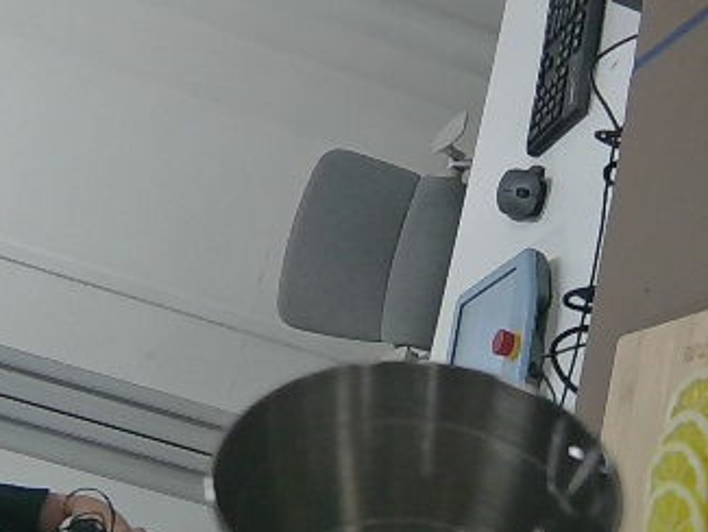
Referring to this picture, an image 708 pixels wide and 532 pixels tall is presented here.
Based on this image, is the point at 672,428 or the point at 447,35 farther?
the point at 447,35

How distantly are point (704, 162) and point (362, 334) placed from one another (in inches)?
64.31

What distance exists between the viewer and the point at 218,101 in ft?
9.325

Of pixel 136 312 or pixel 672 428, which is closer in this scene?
pixel 672 428

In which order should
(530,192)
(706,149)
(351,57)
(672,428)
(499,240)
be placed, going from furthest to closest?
1. (351,57)
2. (499,240)
3. (530,192)
4. (706,149)
5. (672,428)

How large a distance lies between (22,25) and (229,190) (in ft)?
2.381

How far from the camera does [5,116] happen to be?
8.783 ft

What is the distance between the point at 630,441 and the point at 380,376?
1.534 ft

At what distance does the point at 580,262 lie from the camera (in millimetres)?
1089

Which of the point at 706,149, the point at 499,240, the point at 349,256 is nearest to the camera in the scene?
the point at 706,149

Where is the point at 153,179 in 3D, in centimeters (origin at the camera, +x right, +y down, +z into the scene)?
(-54.4, -23.4, 273.7)

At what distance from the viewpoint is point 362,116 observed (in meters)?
2.938

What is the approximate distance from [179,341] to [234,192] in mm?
441

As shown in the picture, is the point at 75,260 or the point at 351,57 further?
the point at 351,57

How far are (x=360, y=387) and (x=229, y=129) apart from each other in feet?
8.763

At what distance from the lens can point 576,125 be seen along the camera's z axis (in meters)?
1.219

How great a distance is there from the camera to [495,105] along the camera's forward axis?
1569mm

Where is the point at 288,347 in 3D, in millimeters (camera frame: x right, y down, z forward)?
(-175, 219, 2711)

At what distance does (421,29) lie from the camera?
9.015 feet

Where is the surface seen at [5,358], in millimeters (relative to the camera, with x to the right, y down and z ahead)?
(-220, 58, 634)

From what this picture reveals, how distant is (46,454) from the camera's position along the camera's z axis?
2.081 feet

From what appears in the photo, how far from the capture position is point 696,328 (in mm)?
608

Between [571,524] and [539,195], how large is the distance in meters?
1.077
